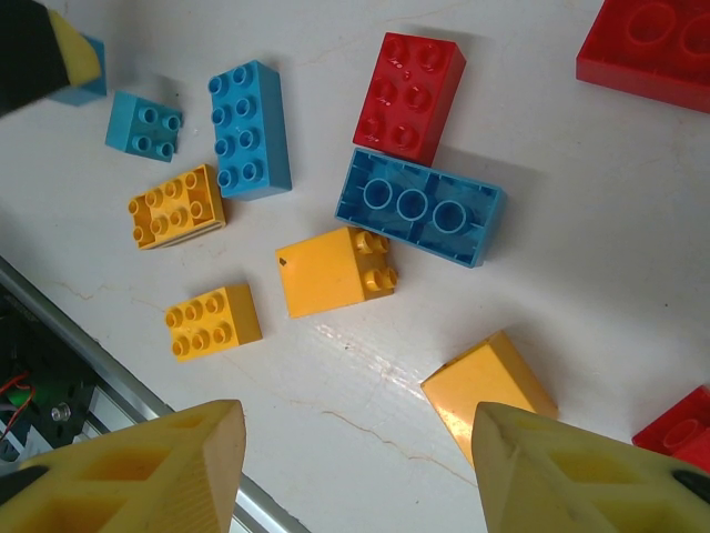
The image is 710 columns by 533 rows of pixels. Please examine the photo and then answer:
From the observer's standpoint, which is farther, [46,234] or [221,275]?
[46,234]

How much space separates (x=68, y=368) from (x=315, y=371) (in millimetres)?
204

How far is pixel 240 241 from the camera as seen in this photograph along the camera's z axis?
24.4cm

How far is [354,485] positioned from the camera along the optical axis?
0.215 m

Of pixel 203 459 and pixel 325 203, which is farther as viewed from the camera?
pixel 325 203

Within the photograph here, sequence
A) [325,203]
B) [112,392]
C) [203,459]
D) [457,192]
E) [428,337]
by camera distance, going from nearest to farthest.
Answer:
[203,459]
[457,192]
[428,337]
[325,203]
[112,392]

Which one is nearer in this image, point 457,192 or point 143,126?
point 457,192

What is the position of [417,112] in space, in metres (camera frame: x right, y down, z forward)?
(0.026, -0.062, 0.177)

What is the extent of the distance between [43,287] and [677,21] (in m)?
0.407

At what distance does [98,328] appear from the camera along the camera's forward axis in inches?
12.04

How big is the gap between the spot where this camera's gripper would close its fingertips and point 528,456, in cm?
3.7

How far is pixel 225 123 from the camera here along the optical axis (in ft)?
0.716

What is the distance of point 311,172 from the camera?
22.2 cm

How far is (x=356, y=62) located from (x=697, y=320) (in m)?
0.177

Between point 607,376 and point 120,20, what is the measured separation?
347mm

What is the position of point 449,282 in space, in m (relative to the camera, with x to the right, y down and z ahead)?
(0.042, 0.007, 0.191)

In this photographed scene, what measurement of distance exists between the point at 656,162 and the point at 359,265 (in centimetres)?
11.5

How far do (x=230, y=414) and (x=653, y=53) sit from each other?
0.537ft

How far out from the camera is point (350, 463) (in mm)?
216

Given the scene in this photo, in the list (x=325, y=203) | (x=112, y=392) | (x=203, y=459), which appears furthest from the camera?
(x=112, y=392)

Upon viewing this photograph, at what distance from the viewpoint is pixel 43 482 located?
0.198 feet

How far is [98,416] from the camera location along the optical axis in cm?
31.0

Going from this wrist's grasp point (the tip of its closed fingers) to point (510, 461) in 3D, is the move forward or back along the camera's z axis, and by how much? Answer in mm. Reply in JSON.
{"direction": "back", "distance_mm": 21}

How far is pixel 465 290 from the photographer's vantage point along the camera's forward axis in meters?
0.188

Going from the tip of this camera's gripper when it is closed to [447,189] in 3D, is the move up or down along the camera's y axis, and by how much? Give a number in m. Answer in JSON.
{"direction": "up", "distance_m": 0.064}

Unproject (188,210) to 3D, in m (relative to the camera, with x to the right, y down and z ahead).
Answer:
(-0.090, -0.030, 0.236)

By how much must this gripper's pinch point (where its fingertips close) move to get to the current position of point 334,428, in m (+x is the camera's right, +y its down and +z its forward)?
(-0.011, 0.048, 0.126)
